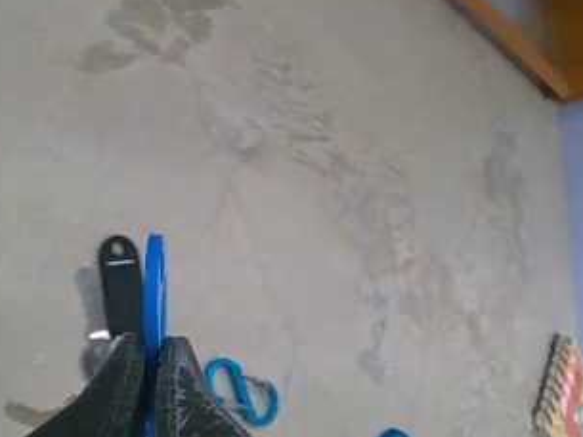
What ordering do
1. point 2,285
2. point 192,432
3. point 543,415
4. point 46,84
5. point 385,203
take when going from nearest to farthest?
point 192,432 → point 2,285 → point 46,84 → point 385,203 → point 543,415

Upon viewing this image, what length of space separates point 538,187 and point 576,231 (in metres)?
0.097

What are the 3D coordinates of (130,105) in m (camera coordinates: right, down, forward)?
(-0.073, -0.051, 0.334)

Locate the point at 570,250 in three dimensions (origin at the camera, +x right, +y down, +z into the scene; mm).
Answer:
(267, 32, 756)

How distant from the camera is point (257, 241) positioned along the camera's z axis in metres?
0.389

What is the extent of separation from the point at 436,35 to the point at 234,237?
300 mm

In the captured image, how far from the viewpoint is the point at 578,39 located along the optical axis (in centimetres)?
75.3

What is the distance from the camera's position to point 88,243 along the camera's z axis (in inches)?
11.95

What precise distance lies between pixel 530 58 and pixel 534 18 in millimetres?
92

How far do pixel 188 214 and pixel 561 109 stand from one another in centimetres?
55.7

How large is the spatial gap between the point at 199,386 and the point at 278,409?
0.280 meters

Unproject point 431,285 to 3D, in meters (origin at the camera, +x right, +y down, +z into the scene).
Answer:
(0.095, 0.046, 0.529)

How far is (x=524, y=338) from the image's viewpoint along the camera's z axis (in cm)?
63.9

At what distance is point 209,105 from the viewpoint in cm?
37.6

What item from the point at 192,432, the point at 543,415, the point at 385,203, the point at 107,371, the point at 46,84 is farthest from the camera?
the point at 543,415

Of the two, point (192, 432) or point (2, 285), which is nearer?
point (192, 432)

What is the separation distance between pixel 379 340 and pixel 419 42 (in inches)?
9.16

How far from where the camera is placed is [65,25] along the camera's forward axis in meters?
0.311

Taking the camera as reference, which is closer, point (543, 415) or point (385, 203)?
point (385, 203)

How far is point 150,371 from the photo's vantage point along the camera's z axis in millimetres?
123

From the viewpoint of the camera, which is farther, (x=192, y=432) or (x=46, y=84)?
(x=46, y=84)

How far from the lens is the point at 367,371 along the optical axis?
453 millimetres

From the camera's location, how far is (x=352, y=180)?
0.471m
